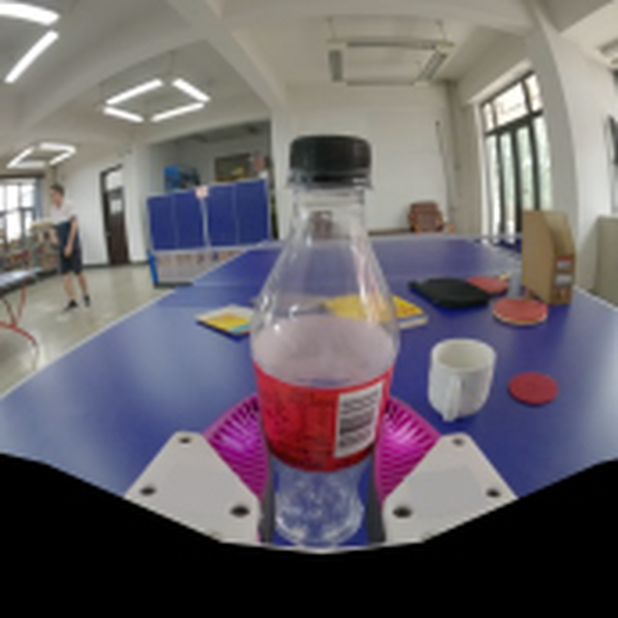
Work out how far the spot at (112, 98) is from the camera's viewpoint. It's about 10.9 feet away.
What is the depth value of the spot at (387, 69)? Maybe 14.5 feet.
So how far is the spot at (301, 105) from the spot at (266, 269)? Around 18.8 feet.
From where this photo was taken, how far away is the spot at (301, 105)? Maybe 18.2 feet.
Could you estimate how far the spot at (548, 430) is from the camera? 1.0 feet.
How much further away from here is the spot at (266, 269) than the spot at (444, 298)? Depth difference is 2.2 feet.
From where this photo was taken, how far away is the spot at (201, 423)? 1.4 feet from the camera.
Tell me the distance between the spot at (112, 98) and the spot at (387, 69). I'd say 16.3 feet.
